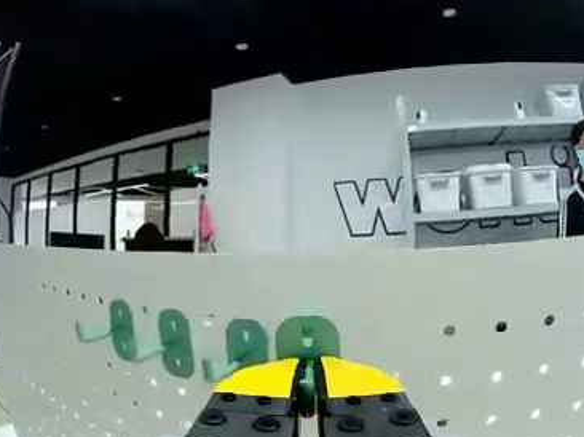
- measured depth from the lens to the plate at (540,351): 122 mm.
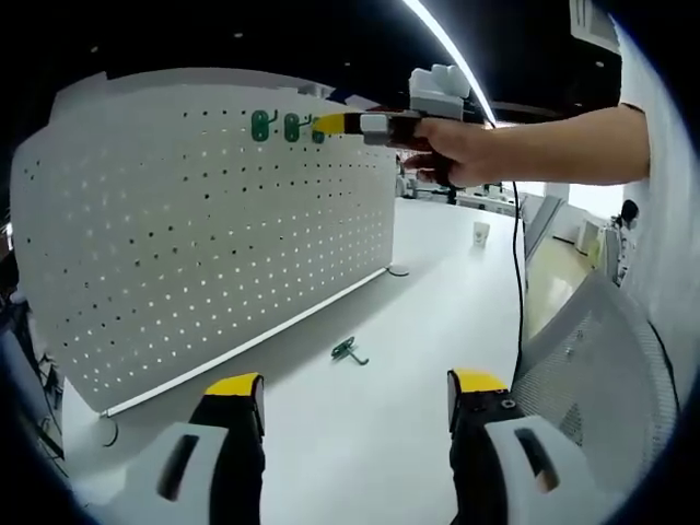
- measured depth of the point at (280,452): 174 mm.
